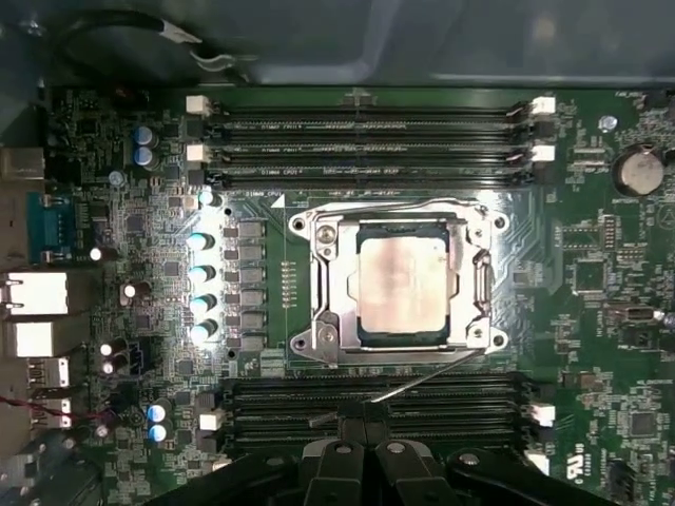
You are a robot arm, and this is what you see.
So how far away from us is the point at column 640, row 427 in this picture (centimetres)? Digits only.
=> 20.8
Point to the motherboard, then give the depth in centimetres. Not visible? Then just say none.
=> column 116, row 159, 19.1 cm
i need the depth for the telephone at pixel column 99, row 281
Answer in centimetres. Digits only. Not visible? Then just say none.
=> none
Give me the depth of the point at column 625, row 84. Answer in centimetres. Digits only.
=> 19.5
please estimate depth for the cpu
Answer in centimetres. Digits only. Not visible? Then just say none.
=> 19.1
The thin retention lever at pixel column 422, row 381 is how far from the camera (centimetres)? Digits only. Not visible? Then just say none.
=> 20.0
